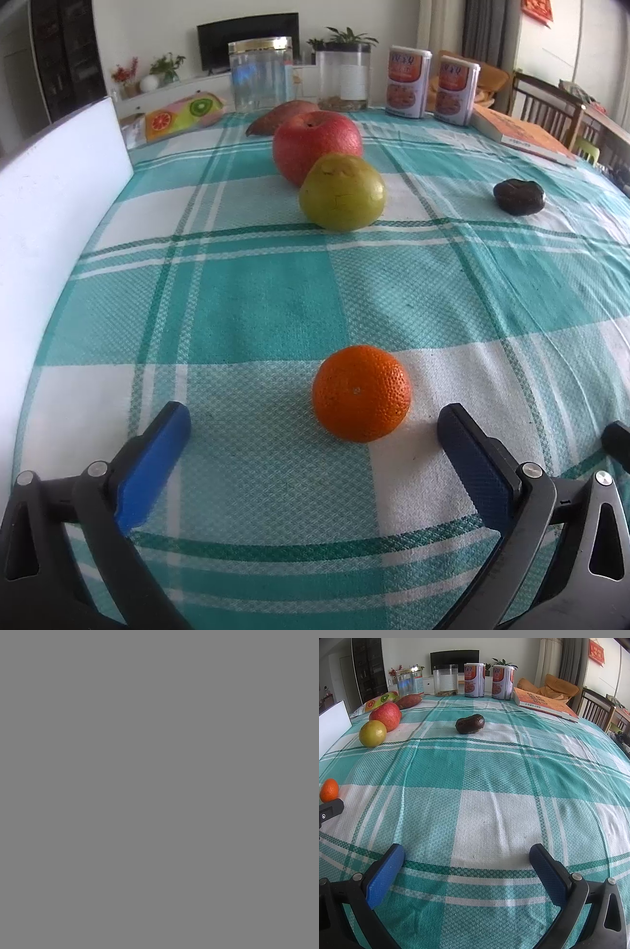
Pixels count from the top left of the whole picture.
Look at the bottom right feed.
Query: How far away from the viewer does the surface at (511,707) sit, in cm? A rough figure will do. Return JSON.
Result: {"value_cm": 33}
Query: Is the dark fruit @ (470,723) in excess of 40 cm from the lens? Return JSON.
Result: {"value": false}
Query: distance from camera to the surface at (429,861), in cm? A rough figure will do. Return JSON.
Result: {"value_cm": 10}
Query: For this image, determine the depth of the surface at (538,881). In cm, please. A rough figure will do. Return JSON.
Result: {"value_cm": 9}
